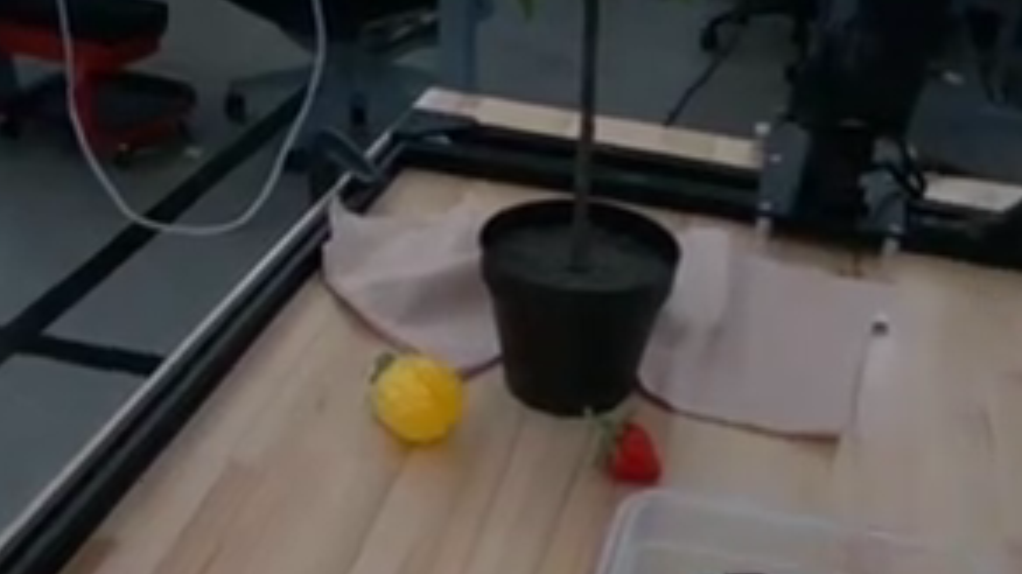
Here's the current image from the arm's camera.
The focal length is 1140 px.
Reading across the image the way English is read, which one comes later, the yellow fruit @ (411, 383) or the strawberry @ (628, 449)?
The strawberry
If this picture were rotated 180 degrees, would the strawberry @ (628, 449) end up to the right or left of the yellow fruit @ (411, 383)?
Left
